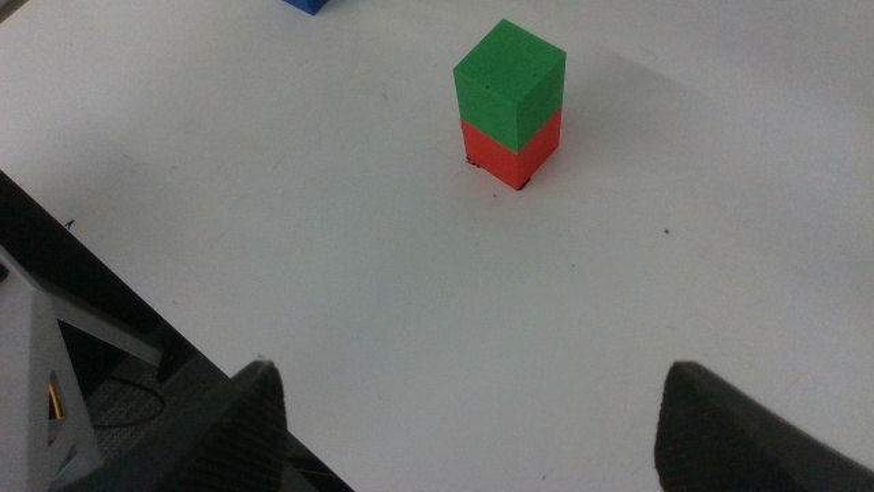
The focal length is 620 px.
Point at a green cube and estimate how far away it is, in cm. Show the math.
Location: (508, 73)
Edge pixels: (480, 131), (538, 38)
Size in the image = √((538 − 480)² + (131 − 38)²) = 110 px
Physical size ≈ 7.0 cm
Distance from the camera = focal length × physical size ÷ size in the image = 620 × 7.0 ÷ 110 = 39.5 cm
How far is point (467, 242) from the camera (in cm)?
44.7
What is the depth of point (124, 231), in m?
0.494
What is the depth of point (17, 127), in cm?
55.7
